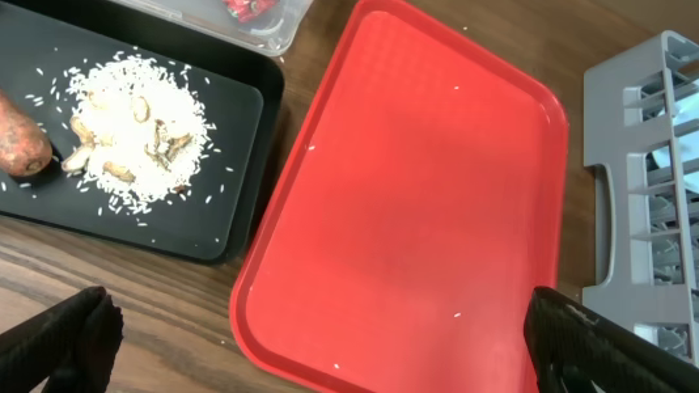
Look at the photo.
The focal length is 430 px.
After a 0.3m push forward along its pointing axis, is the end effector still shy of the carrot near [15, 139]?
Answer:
No
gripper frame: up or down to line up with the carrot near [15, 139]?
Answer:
Down
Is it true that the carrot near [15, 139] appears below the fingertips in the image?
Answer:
No
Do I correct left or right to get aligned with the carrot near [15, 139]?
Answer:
Left
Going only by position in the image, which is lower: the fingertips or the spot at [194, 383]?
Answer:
The spot at [194, 383]
